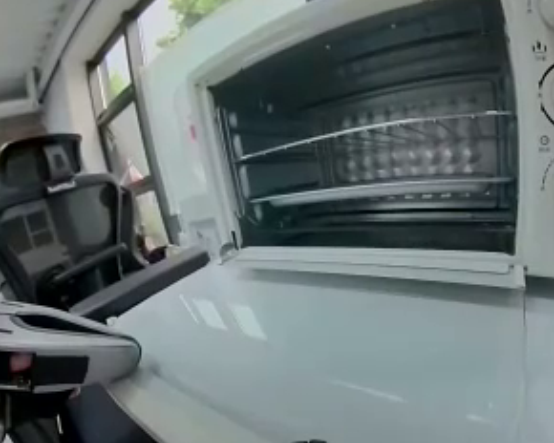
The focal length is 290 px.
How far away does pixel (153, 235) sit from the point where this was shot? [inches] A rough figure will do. about 116in
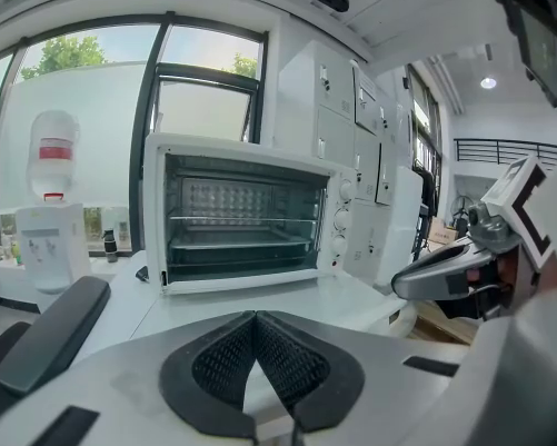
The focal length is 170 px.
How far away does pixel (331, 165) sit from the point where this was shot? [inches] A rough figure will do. about 13in
